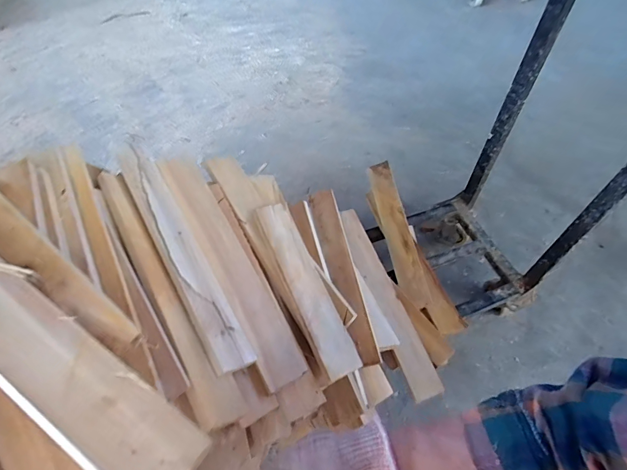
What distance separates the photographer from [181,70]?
208.4cm

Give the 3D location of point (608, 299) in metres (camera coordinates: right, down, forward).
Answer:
(1.019, 0.223, 1.238)

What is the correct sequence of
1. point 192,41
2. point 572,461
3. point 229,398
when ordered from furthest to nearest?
1. point 192,41
2. point 229,398
3. point 572,461

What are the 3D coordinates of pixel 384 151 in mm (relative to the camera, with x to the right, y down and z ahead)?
(324, -379, 1654)

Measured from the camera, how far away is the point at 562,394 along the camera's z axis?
0.319 m

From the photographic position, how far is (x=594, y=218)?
79.2 centimetres

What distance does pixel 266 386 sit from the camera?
1.911ft

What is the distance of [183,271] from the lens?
60.7 centimetres

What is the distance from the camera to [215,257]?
66.6 centimetres

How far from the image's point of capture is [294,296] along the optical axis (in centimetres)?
67.6

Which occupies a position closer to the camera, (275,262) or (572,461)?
(572,461)

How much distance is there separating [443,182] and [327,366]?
1178 mm

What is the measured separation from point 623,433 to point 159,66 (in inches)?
94.69

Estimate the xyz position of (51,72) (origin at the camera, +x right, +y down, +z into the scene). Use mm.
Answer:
(-1468, -909, 2067)

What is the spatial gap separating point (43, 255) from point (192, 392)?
9.89 inches

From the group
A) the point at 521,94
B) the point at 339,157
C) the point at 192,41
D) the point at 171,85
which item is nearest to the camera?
the point at 521,94

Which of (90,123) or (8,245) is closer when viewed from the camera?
(8,245)

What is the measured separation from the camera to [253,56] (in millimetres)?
2206

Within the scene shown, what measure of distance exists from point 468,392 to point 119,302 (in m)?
0.951

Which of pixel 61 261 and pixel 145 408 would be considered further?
pixel 61 261

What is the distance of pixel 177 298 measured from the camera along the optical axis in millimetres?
573

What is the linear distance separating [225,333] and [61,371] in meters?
0.255

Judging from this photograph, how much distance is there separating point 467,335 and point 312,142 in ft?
3.491
